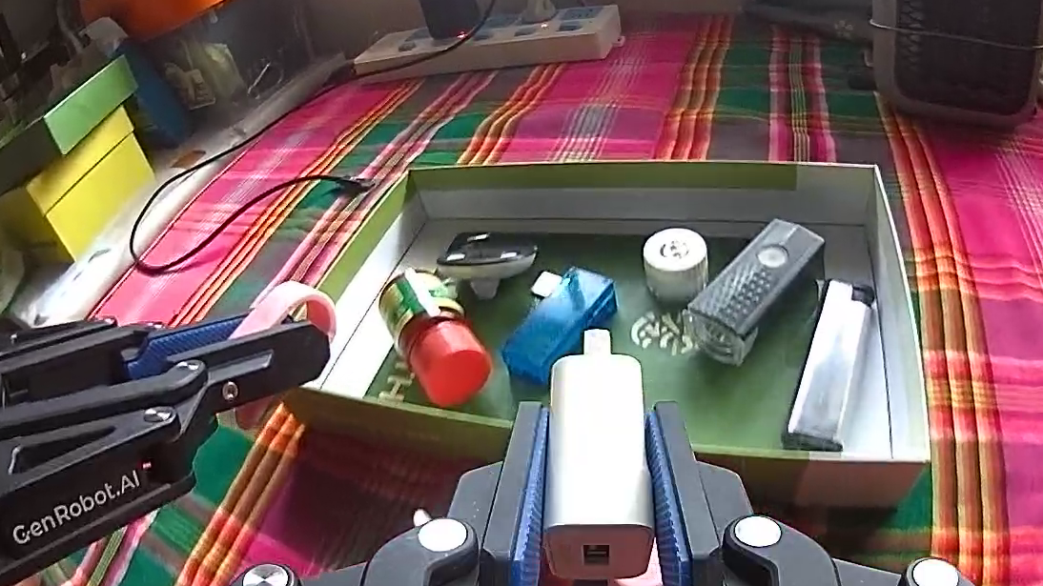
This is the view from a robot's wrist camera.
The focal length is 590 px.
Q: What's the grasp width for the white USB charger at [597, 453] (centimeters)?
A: Best guess: 1.8 centimeters.
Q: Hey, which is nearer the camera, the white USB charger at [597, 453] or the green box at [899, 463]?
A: The white USB charger, I think.
